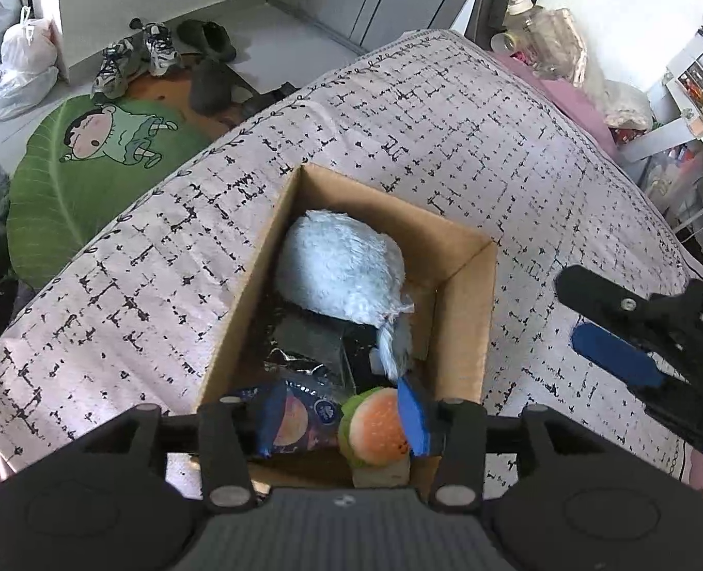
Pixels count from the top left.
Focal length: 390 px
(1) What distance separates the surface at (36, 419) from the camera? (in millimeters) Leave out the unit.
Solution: 191
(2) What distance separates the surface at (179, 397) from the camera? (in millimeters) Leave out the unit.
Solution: 244
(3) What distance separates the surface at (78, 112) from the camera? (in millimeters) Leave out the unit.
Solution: 791
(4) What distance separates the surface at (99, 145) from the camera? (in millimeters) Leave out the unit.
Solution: 776
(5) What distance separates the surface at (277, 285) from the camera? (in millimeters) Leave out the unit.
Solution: 256
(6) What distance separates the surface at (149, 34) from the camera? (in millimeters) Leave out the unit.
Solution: 846
